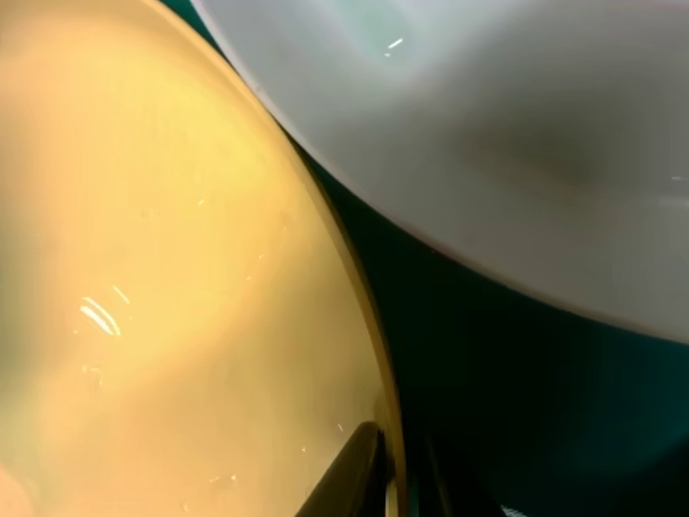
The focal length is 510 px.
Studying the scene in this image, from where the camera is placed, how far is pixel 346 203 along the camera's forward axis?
97 mm

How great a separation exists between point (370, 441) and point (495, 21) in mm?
70

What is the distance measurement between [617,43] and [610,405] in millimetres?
60

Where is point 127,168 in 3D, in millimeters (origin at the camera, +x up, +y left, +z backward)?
(20, 47, -118)

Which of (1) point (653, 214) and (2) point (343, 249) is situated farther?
(2) point (343, 249)

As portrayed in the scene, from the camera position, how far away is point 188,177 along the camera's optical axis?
11.2 cm

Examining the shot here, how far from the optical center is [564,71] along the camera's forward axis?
0.078 meters

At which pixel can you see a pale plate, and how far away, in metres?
(613, 139), 0.077 metres

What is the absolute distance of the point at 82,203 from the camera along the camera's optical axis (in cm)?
12.4

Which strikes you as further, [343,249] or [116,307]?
[116,307]

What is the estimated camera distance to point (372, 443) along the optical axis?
0.269ft

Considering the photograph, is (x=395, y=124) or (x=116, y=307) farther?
(x=116, y=307)

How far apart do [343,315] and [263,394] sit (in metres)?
0.027

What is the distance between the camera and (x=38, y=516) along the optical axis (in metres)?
0.146

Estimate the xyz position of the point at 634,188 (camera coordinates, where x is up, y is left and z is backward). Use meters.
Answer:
(0.011, -0.045, -0.075)

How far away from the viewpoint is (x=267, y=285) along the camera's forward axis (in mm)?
107

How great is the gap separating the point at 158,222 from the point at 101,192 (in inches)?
0.68

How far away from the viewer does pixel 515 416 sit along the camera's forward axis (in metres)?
0.092
